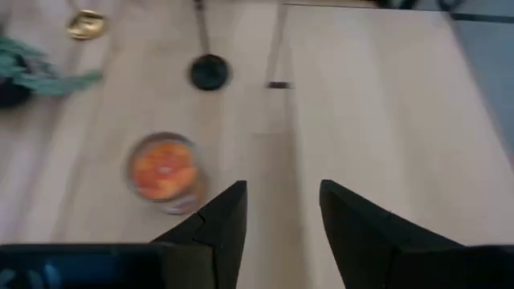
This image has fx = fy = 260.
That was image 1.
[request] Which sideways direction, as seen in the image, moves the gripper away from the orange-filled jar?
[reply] right
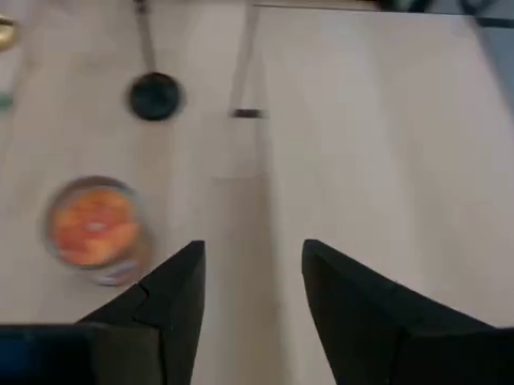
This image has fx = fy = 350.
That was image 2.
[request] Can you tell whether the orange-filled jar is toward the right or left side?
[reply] left
